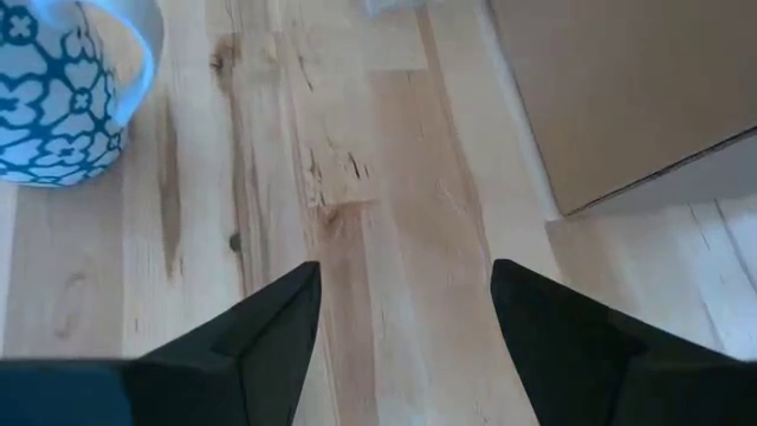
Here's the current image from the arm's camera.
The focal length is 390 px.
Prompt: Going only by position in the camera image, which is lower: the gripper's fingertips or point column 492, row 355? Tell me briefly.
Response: In the camera image, point column 492, row 355 appears lower than the gripper's fingertips.

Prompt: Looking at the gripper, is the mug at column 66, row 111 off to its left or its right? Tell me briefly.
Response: Left.

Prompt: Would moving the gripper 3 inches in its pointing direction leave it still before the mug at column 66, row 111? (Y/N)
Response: N

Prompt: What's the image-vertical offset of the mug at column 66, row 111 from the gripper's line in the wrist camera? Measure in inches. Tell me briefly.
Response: 1.7 inches up.

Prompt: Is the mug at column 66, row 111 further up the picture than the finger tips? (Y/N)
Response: Y.

